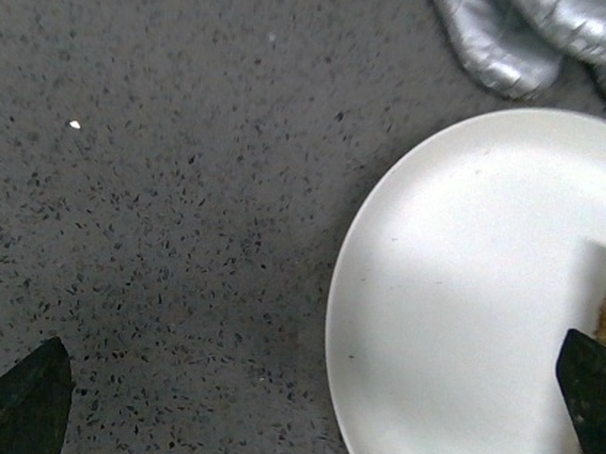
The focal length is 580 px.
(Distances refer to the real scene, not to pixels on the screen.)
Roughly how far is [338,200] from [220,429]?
100 mm

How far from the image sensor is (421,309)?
0.760 feet

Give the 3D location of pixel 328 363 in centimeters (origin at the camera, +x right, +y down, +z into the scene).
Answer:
(0.9, 4.8, 20.3)

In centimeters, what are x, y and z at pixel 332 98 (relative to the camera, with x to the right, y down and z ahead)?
(1.2, -5.4, 24.9)

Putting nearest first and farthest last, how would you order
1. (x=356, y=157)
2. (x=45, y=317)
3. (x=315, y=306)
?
(x=45, y=317), (x=315, y=306), (x=356, y=157)

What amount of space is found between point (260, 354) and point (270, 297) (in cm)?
2.2

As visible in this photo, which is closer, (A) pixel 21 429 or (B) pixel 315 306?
(A) pixel 21 429

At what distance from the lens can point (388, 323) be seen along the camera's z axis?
0.746 ft

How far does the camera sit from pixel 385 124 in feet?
0.826

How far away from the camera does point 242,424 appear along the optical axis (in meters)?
0.206

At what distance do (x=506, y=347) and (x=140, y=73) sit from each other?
183 mm

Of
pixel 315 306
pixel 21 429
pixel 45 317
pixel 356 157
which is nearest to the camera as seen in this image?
pixel 21 429

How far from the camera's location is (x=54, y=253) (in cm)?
20.6

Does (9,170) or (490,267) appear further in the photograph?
(490,267)

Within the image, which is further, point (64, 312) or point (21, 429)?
point (64, 312)

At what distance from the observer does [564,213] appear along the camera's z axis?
258 mm

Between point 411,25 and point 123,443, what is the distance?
0.212 meters

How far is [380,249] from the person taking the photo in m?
0.231

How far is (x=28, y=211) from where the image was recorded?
0.681ft

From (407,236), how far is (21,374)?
6.92 inches

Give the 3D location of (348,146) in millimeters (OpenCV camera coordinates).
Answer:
(19, -33, 245)

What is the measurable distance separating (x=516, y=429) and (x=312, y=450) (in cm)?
8.1

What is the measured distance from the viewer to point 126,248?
213mm
